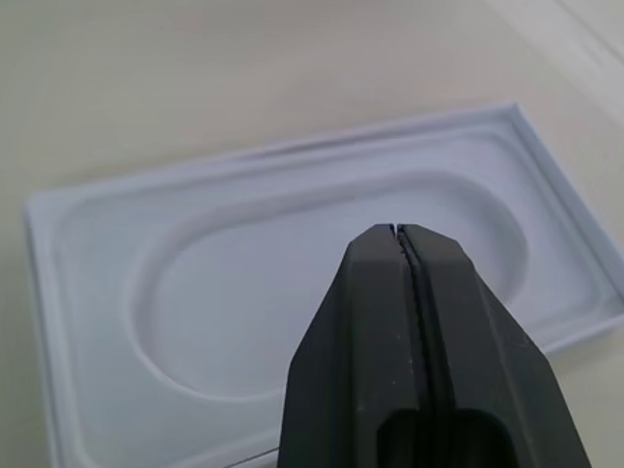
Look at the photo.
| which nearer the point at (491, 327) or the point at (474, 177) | point at (491, 327) |
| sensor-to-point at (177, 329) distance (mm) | 138 |
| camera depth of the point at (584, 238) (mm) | 177 |
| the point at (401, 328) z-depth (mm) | 66 |
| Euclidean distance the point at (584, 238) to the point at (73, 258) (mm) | 153 |
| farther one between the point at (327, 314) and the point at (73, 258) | point at (73, 258) |
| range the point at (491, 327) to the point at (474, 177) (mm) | 118 |
